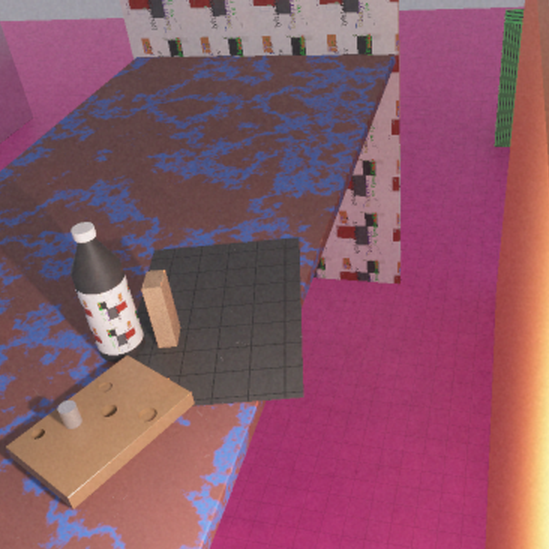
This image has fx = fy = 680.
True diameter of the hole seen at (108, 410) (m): 0.02
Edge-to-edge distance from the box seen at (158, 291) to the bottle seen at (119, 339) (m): 0.02
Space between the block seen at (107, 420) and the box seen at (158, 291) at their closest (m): 0.05
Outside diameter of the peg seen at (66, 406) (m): 0.02
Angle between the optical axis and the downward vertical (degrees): 54
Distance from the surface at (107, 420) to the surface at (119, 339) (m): 0.14
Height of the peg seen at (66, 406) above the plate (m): 0.03
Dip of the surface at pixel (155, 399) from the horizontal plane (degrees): 1
